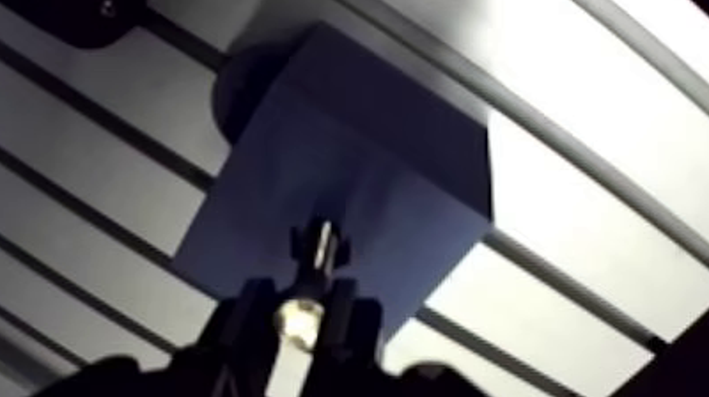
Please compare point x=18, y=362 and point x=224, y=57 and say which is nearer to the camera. Point x=224, y=57.
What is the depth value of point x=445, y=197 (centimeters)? 19.0 cm.
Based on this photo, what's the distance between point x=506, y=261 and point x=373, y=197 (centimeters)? 10.6 cm.
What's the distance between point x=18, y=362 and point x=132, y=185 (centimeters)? 15.9 cm.
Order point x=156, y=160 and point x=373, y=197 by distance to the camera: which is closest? Point x=373, y=197.
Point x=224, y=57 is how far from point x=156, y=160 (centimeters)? 5.5 cm.
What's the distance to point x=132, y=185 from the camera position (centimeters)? 28.9 cm.
